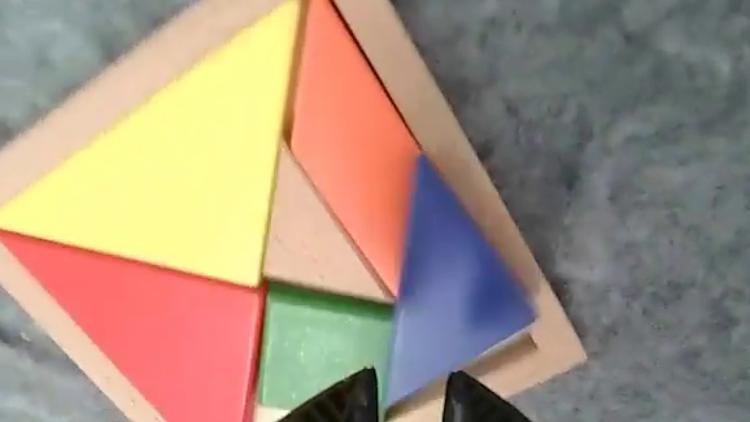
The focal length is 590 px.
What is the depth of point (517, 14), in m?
0.130
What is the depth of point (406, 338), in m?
0.156
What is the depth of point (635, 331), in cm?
15.9
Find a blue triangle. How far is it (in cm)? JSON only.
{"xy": [453, 285], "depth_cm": 15.1}
